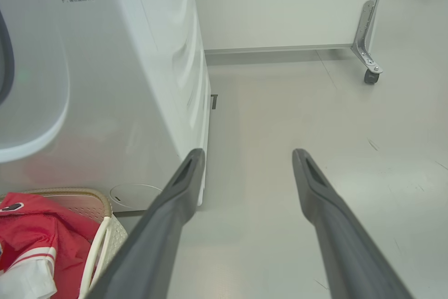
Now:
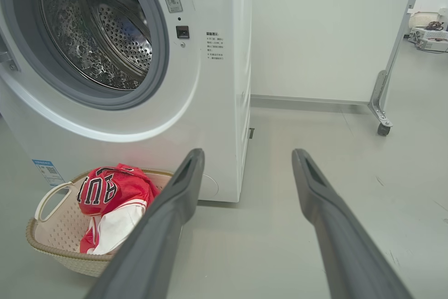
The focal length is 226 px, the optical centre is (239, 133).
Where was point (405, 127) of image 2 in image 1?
[395, 71]
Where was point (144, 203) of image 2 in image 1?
[51, 251]
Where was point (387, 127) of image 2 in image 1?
[376, 74]
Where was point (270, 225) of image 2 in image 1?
[246, 228]
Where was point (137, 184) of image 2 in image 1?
[32, 226]
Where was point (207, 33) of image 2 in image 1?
out of view
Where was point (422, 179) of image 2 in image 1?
[419, 135]
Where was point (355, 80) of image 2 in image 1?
[335, 17]
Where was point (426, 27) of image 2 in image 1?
out of view
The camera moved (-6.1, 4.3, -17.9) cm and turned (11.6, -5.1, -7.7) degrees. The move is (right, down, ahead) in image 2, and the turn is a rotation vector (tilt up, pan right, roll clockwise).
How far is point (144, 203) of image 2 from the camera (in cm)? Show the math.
Same point in image 1: (51, 251)
Lens distortion: too large to triangulate
Estimated depth ≈ 46.4 cm
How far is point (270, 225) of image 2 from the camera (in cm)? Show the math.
Same point in image 1: (246, 228)
Lens distortion: small
With the camera's turn undone = (246, 228) rotated by (-11.6, 5.1, 7.7) degrees = (251, 290)
Disparity in y = 290 - 225 = 65 px
Pixels from centre = 290 - 133 = 157 px
Depth = (focal length × move down - pixels from centre × move ahead) / disparity = (226 × 4.3 - 157 × (-17.9)) / 65 = (971.8 - (-2810.3)) / 65 = 3782.1 / 65 = 58.2 cm
